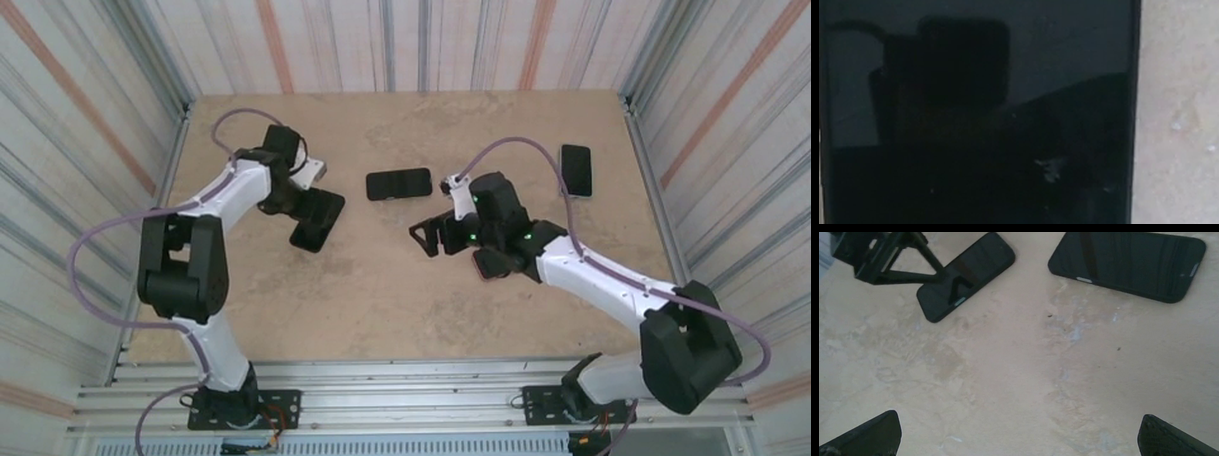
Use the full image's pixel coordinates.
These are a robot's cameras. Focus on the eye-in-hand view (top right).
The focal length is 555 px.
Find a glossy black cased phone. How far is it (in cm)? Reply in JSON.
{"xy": [981, 176], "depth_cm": 13.5}
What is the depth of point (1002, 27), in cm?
13.2
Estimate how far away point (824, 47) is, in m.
0.127
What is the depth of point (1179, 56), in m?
0.142
